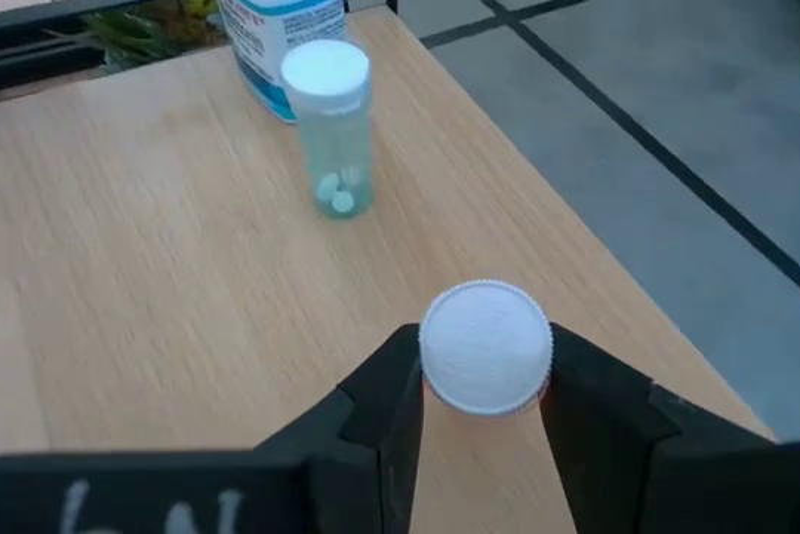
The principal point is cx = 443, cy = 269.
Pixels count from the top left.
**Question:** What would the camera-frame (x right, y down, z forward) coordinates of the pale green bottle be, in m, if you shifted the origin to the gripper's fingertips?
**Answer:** -0.045, -0.057, 0.042

